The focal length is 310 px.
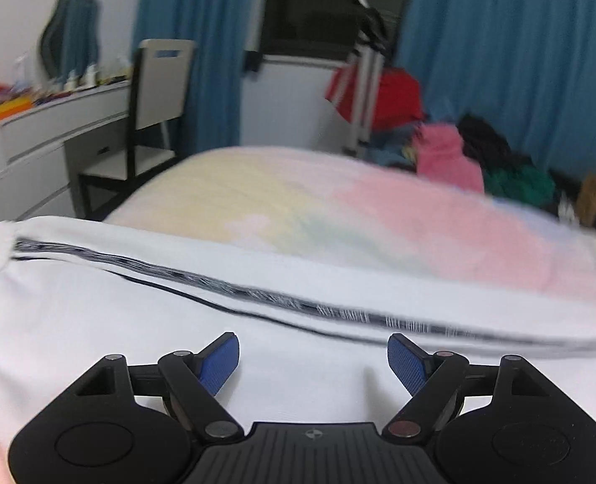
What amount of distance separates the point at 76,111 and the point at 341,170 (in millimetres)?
1076

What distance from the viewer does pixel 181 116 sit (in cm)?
131.9

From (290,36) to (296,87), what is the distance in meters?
0.336

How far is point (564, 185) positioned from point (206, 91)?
207.0cm

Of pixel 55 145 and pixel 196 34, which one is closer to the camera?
pixel 55 145

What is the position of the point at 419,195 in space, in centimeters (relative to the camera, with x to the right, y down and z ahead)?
(21.8, -8.6, 53.1)

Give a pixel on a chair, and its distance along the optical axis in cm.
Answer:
[157,97], 106.7 cm

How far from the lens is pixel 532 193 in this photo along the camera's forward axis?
1.027m

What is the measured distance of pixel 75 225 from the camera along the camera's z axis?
274 mm

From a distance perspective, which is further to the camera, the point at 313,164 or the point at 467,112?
the point at 467,112

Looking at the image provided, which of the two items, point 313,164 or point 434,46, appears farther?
point 434,46

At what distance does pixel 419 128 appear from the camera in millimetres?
1298

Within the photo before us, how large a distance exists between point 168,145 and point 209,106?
32.0cm

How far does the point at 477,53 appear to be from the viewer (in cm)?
118.1

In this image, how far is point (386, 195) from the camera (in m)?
0.509

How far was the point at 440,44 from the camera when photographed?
1.235 meters

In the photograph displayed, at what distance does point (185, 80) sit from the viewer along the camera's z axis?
3.909 ft

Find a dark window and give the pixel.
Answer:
(311, 9)

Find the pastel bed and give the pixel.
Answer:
[416, 206]

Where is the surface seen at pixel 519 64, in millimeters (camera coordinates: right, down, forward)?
(1110, -944, 1108)

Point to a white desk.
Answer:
(52,123)
